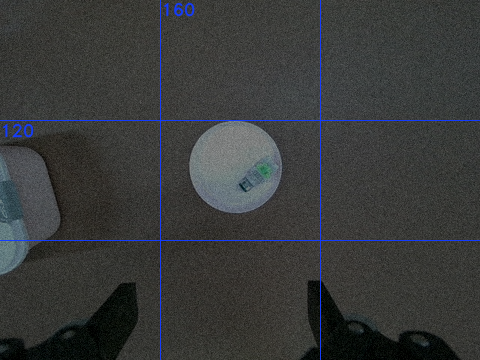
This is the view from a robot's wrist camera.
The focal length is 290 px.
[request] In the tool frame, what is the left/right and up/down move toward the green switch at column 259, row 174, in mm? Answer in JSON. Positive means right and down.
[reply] {"right_mm": 48, "down_mm": -26}
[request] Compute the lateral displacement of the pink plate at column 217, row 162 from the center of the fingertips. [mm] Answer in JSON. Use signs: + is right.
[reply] {"right_mm": -33}
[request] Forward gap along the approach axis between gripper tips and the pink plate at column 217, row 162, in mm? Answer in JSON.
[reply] {"estimate_mm": 433}
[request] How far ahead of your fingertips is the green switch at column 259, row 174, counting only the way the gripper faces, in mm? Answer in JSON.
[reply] {"estimate_mm": 411}
